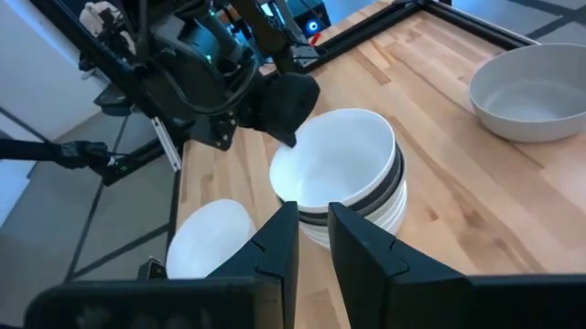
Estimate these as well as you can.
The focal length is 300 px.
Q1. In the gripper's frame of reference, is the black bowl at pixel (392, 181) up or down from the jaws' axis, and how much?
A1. down: 7.0 cm

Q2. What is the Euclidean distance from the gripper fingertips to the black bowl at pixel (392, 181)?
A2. 21.7 cm

